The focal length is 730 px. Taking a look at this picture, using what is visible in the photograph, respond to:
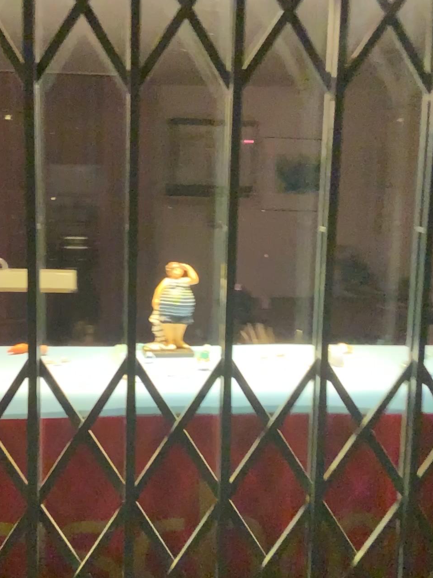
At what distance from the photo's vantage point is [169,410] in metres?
1.16

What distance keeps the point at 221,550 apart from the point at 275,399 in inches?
11.1

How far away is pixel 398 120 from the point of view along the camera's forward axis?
4.68 m

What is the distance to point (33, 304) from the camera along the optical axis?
39.7 inches

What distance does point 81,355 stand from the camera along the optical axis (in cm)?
130

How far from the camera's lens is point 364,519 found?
1275 mm

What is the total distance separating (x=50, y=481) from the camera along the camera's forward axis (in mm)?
1176

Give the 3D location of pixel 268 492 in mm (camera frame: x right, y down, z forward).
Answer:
(86, 336, 1221)

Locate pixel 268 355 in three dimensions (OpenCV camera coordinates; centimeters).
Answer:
(9, 12, 134)

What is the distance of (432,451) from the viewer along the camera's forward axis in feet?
4.00

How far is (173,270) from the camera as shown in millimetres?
1499

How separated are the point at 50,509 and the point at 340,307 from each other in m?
3.35

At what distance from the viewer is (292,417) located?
1.26 meters

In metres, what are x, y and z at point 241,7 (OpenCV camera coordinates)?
(0.04, -0.42, 1.08)
